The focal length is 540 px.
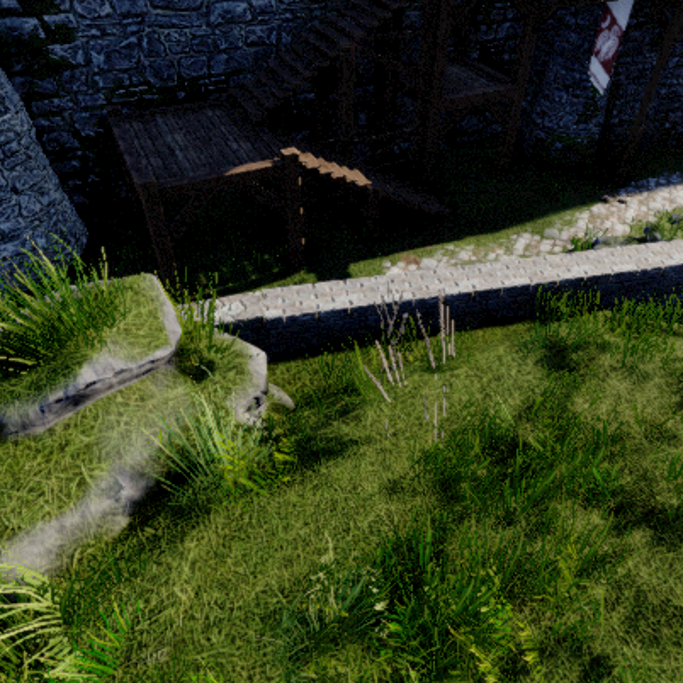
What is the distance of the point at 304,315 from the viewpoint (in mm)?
6092

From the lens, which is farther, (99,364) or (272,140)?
(272,140)

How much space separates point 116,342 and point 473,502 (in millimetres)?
3146

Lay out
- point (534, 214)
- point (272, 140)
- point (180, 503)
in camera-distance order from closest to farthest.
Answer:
1. point (180, 503)
2. point (272, 140)
3. point (534, 214)

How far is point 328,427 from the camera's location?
16.3 feet

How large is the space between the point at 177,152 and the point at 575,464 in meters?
10.6

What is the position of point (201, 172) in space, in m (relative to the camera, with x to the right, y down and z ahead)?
(-2.89, -3.55, 11.24)

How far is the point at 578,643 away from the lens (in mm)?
3681

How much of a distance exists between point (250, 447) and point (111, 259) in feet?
36.7

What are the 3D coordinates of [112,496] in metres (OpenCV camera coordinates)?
(-1.64, 1.10, 4.19)

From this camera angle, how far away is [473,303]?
646cm

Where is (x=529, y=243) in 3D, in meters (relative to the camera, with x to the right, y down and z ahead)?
(5.20, -2.73, 14.50)

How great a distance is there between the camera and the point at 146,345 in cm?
475

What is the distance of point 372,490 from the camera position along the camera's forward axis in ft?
14.7

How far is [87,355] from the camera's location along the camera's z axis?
4336mm

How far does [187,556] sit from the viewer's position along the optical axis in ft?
13.5

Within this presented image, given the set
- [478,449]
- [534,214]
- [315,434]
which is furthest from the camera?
[534,214]

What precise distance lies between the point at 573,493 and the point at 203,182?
30.2 feet

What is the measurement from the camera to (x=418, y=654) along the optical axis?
3621 mm

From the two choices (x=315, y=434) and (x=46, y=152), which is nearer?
(x=315, y=434)

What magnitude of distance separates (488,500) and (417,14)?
16488 mm

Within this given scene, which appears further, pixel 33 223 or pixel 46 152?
pixel 46 152

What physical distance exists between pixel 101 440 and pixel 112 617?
3.95 ft
